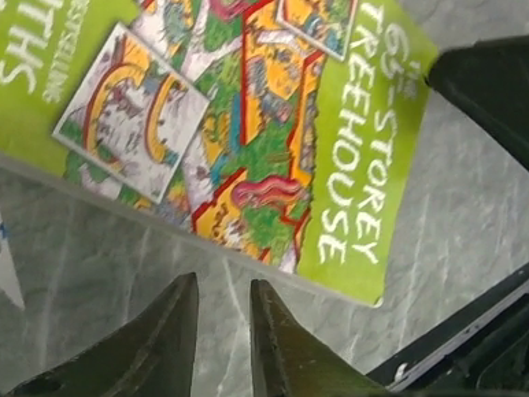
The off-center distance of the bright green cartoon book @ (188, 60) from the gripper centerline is 1.2cm to the left.
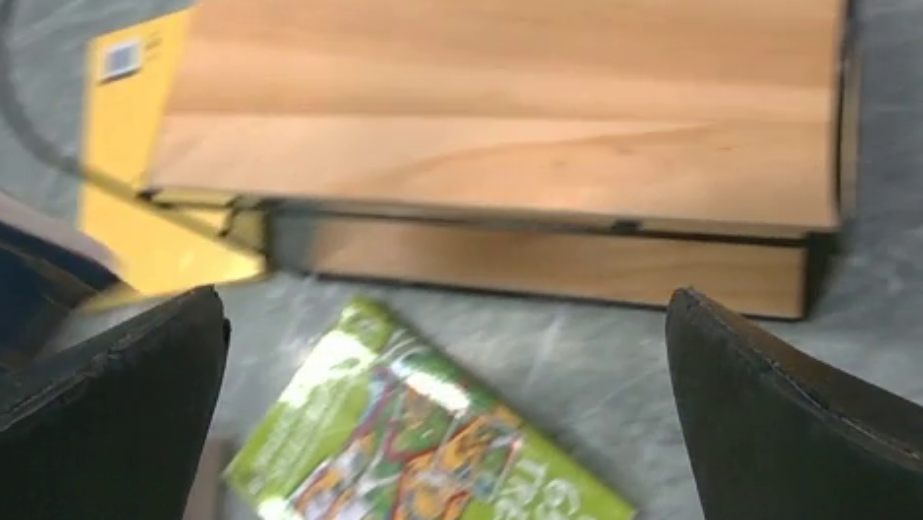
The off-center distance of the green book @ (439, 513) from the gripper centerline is 1.1cm to the left.
